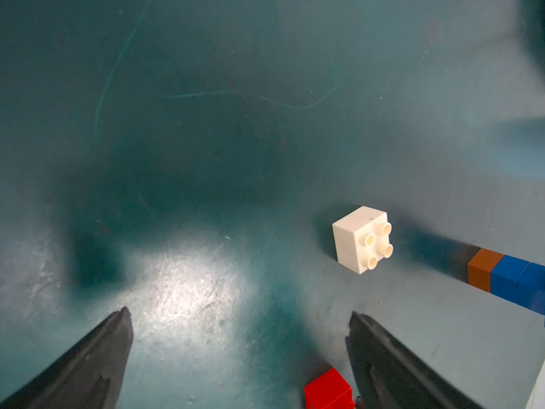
The along-axis distance from the fingertips to the orange brick works out to 5.3 inches.
The side-to-side move that centers the gripper on the orange brick is 10.7 inches right.
